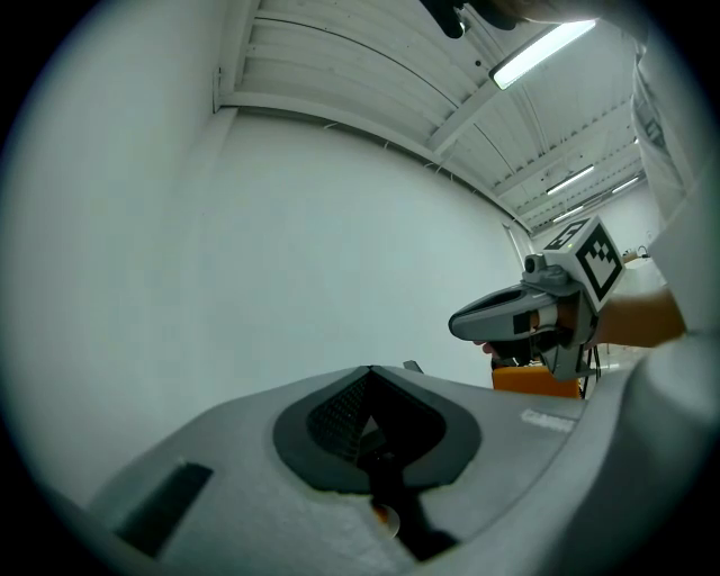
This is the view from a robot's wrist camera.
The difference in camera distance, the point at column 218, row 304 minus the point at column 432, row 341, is -41.3 centimeters.
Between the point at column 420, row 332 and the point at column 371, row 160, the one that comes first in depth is the point at column 420, row 332.
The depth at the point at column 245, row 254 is 58.9 centimeters.
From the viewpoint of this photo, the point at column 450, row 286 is 112.6 centimeters away.
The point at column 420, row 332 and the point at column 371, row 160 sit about 132.7 centimeters from each other.
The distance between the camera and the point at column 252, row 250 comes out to 60.8 centimeters.
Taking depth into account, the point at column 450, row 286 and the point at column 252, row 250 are 119.3 centimeters apart.
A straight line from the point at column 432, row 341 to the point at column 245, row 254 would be 101.6 centimeters long.
